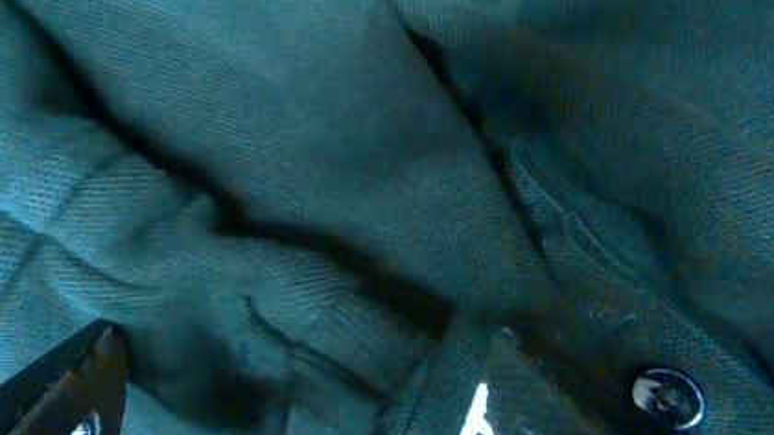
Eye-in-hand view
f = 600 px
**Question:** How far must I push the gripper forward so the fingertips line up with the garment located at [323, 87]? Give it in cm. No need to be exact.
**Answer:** roughly 3 cm

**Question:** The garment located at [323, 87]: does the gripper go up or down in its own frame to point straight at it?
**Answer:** up

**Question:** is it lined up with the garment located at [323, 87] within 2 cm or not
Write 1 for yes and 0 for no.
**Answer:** 0

